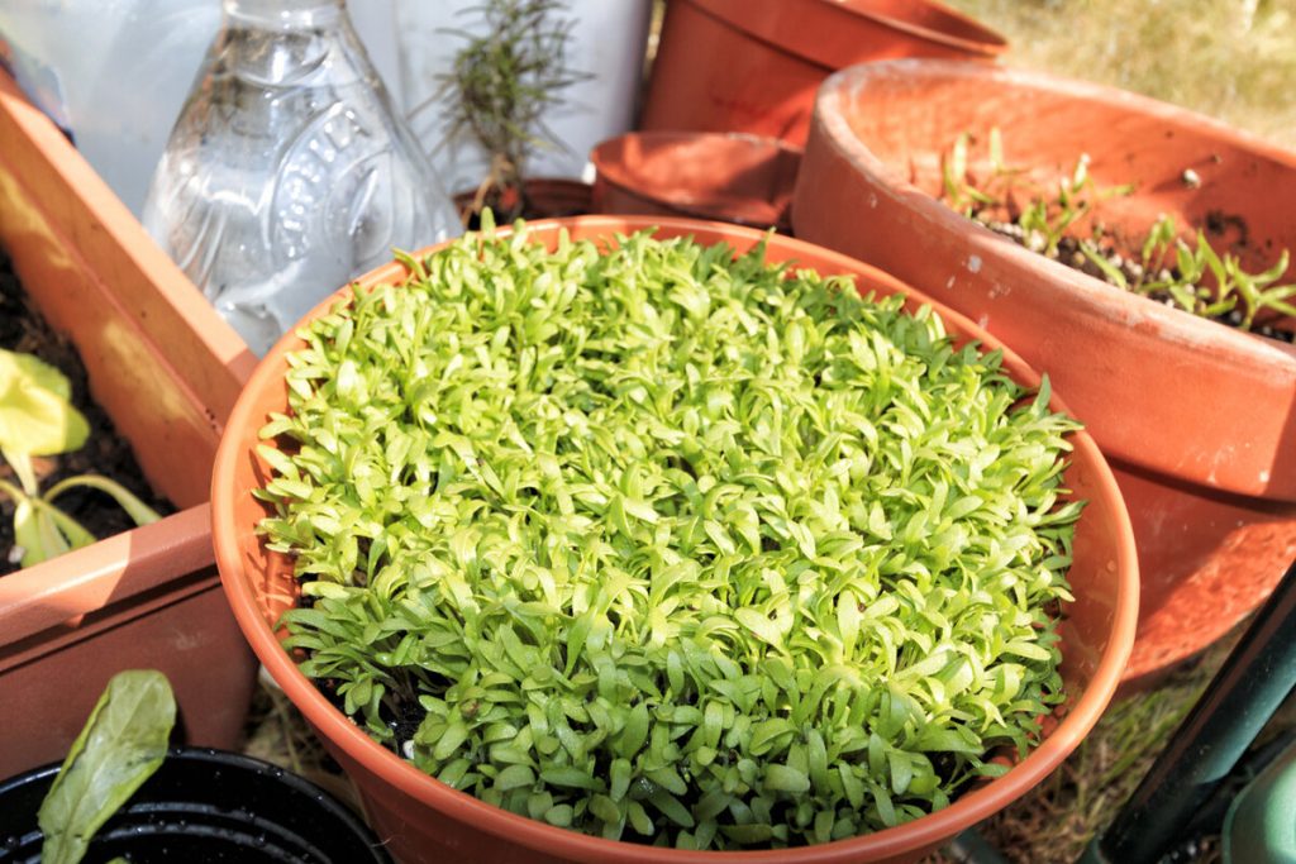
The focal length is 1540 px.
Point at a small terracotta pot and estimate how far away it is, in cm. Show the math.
Position in the image: (696, 176)
Edges: (595, 168), (795, 181)
Size in the image = √((795 − 595)² + (181 − 168)²) = 200 px
True size ≈ 9.5 cm
Depth = focal length × true size / size in the image = 1540 × 9.5 / 200 = 73.2 cm
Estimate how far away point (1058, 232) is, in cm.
56.4
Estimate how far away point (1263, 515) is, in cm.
47.9
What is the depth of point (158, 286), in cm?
51.6
